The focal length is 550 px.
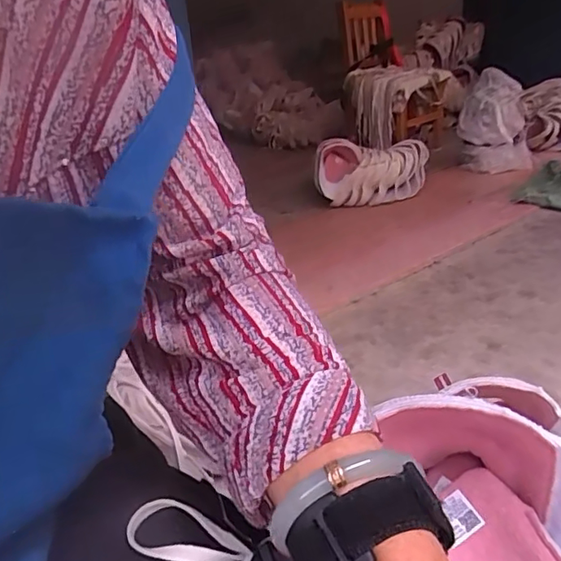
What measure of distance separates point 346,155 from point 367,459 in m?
1.771

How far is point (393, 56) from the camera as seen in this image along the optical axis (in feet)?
7.984

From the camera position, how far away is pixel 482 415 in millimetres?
297

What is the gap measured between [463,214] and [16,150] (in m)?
1.680

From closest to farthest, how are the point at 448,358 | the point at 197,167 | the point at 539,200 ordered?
the point at 197,167 → the point at 448,358 → the point at 539,200

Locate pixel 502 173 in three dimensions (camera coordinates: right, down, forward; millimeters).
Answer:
(793, -383, 1968)

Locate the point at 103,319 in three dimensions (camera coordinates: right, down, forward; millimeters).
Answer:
(-71, 15, 220)

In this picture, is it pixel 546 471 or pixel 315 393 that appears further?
pixel 546 471

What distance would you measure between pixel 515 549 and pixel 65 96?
1.003ft

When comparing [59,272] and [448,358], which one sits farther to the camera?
[448,358]

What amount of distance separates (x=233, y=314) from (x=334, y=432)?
0.078 meters

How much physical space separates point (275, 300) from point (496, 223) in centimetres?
146.3

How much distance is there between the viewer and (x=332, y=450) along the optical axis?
21.7 centimetres

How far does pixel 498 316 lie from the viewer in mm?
1174

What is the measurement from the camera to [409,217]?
1.856 metres

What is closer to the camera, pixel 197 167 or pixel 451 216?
pixel 197 167

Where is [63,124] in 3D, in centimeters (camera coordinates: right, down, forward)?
(-8.7, -6.3, 22.2)

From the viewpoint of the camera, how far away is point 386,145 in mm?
2221

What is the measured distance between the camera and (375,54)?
94.77 inches

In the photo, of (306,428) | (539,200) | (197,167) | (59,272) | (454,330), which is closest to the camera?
(59,272)

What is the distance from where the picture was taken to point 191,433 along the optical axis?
278mm

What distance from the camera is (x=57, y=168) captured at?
0.224m

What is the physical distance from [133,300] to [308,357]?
3.16 inches
